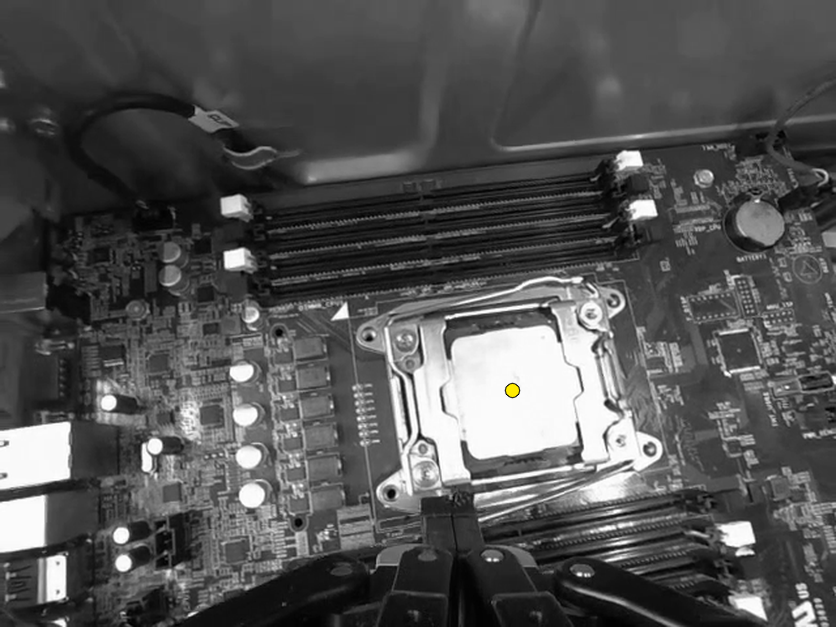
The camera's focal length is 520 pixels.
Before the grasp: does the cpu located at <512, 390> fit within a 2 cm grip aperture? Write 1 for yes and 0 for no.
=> 0
